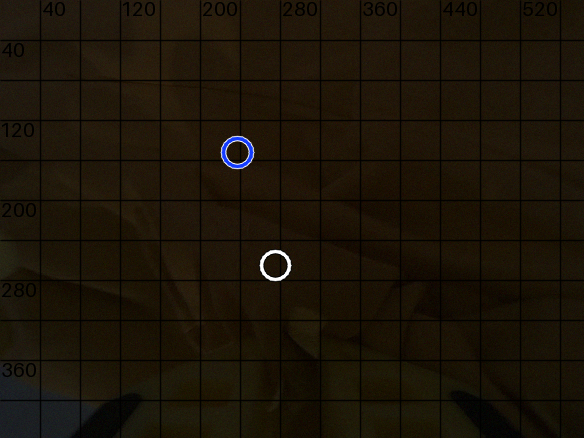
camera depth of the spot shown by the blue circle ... 13.9 cm
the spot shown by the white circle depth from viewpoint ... 8.0 cm
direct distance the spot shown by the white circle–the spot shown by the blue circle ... 7.2 cm
